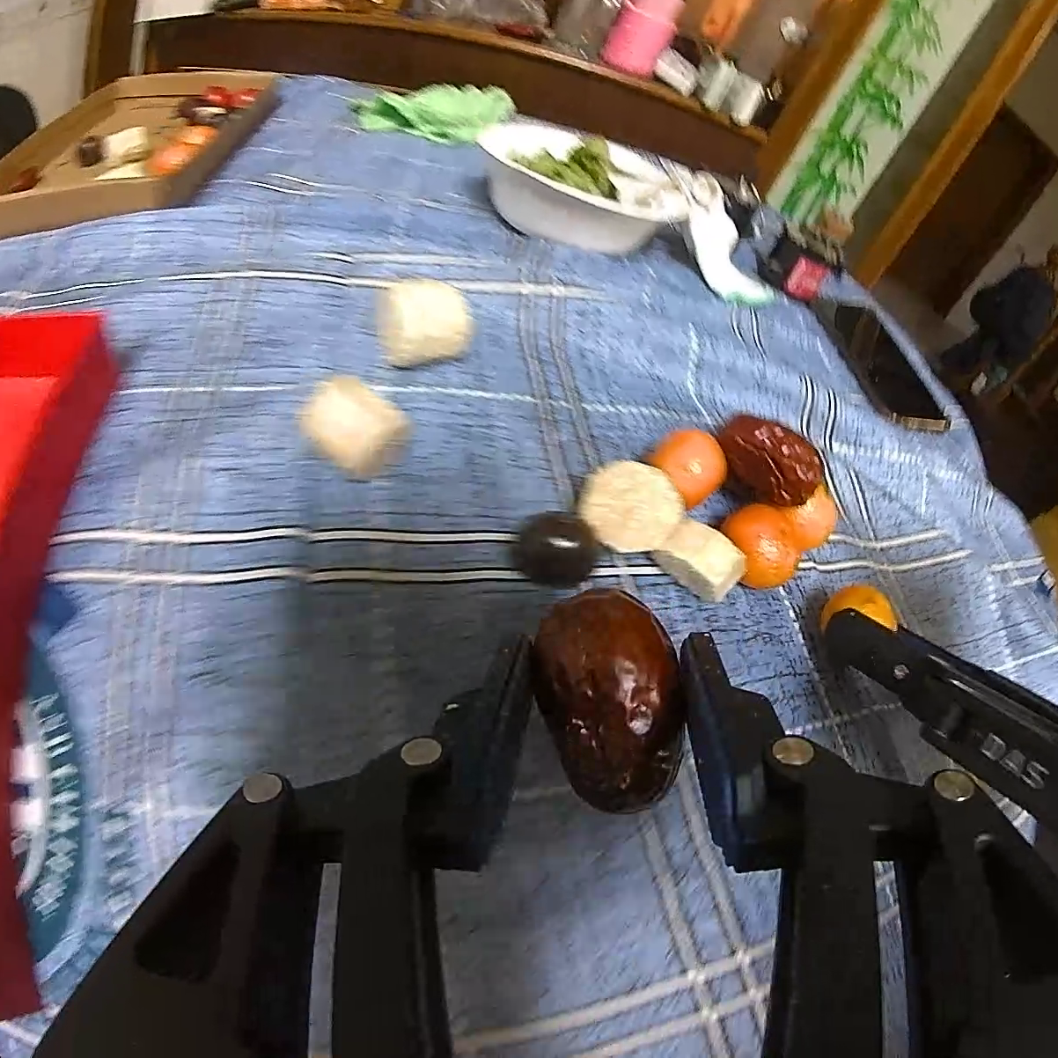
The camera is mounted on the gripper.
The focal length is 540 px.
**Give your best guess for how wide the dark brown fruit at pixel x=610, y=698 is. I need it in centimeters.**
It measures about 2.9 centimeters.

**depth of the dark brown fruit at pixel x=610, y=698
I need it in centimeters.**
Looks like 10.0 centimeters.

